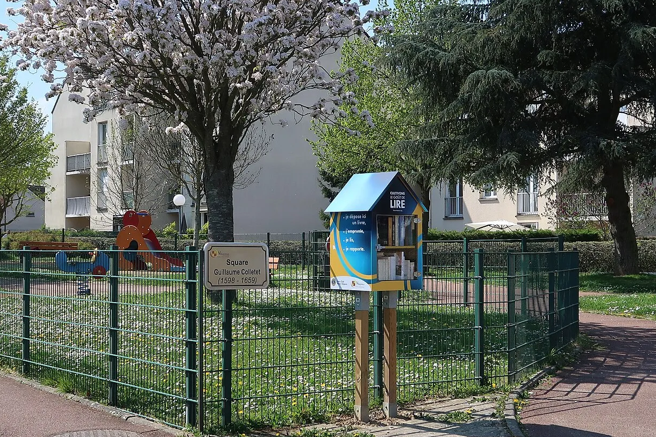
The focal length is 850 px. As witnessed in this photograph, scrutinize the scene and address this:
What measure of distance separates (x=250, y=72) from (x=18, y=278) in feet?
23.8

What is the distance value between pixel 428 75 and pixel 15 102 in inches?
822

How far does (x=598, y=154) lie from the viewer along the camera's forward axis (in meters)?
22.8

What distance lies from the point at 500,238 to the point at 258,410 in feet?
66.7

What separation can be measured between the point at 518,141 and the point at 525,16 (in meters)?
3.48

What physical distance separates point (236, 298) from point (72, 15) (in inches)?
307

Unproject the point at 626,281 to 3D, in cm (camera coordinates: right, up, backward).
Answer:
(812, -172, -2335)

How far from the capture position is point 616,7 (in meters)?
22.7

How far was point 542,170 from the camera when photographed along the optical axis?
83.3ft

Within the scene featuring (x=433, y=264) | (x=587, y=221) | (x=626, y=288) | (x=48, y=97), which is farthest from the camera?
(x=587, y=221)

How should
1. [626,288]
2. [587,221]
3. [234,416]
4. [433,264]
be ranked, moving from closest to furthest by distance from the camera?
[234,416]
[433,264]
[626,288]
[587,221]

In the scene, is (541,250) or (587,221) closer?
(541,250)

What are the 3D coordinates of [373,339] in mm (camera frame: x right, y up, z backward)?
(488, -1305, -9148)

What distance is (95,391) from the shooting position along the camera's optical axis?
29.8 ft

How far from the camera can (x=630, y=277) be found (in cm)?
2391

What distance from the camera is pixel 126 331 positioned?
8453mm

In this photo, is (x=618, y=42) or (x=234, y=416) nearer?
(x=234, y=416)

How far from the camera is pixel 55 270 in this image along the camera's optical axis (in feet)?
31.4

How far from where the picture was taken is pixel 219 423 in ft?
25.1

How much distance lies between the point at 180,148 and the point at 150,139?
2577 mm

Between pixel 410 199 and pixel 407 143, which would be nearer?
pixel 410 199

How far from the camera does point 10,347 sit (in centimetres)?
1077

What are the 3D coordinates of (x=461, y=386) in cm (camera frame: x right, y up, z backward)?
(148, -188, -949)
